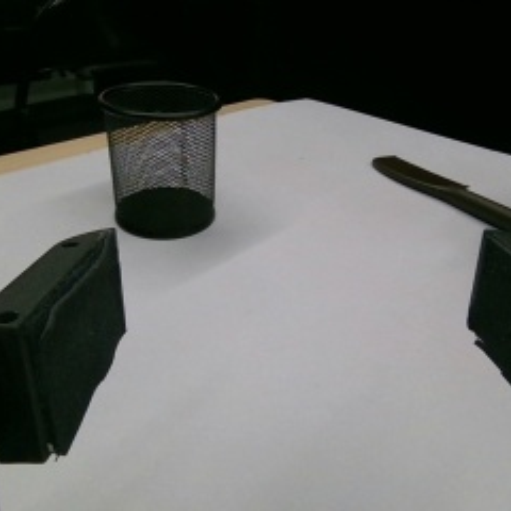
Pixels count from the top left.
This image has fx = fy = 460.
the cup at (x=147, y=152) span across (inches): 2.9
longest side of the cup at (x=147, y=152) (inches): 5.1
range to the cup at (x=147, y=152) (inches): 12.8
